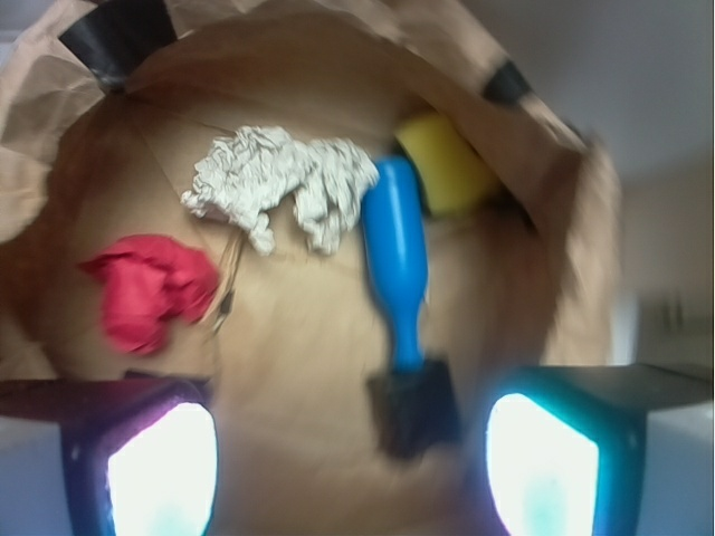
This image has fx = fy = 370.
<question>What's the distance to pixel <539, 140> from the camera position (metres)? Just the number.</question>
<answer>0.140</answer>
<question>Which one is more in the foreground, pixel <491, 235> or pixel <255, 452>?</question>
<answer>pixel <255, 452></answer>
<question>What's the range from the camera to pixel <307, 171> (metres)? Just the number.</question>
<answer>0.186</answer>
